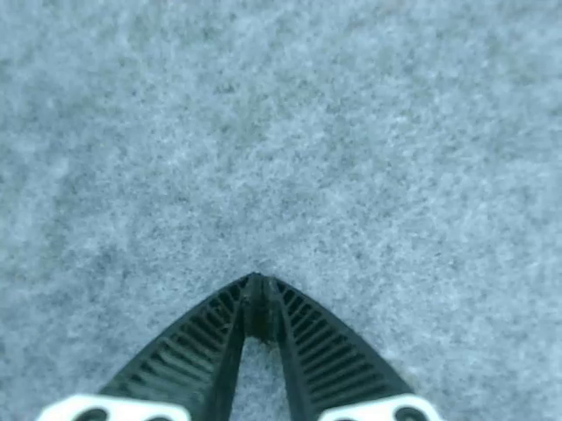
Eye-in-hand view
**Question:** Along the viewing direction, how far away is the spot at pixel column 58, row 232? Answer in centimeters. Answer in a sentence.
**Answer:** The spot at pixel column 58, row 232 sits about 12cm away.

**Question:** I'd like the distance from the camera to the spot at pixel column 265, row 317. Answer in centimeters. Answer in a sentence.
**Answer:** It's roughly 11cm from the lens.

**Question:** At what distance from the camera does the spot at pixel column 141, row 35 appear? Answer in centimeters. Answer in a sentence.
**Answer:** That's 12cm.

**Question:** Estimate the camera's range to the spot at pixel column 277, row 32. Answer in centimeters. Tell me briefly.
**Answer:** Maybe 11cm.

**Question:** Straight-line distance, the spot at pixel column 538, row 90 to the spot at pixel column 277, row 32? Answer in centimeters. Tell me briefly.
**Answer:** Around 7cm, point to point.

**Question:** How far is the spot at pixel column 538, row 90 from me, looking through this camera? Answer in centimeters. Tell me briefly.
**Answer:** Approximately 11cm.

